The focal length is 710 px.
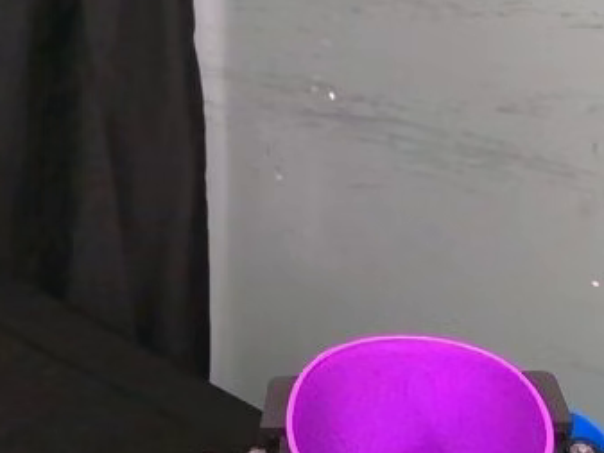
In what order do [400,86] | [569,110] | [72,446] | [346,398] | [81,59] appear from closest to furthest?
1. [346,398]
2. [72,446]
3. [569,110]
4. [400,86]
5. [81,59]

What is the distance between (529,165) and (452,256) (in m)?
0.138

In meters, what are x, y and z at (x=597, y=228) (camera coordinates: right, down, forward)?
(0.269, 0.002, 0.625)

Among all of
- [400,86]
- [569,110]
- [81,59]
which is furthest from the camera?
[81,59]

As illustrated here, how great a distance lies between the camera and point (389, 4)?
0.708 meters

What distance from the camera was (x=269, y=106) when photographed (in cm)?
86.6

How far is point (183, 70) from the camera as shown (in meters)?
0.867

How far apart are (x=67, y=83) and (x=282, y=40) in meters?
0.251

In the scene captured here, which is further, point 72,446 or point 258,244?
point 258,244

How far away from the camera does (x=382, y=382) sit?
0.167 meters

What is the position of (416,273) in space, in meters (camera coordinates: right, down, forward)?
(0.128, 0.051, 0.783)

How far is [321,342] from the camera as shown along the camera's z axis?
0.919 meters

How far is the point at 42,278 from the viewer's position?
0.873 m

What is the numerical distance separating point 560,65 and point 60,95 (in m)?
0.547

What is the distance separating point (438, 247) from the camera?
753 millimetres

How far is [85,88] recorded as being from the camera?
32.83 inches

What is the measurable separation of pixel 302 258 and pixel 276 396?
743mm

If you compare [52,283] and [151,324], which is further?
[151,324]

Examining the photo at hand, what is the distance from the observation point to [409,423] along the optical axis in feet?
0.551

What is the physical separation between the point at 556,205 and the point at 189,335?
21.21 inches

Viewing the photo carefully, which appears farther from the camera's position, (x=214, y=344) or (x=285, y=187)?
(x=214, y=344)

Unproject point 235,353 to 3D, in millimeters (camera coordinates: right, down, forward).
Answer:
(-94, 183, 1049)

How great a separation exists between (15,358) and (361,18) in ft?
1.527
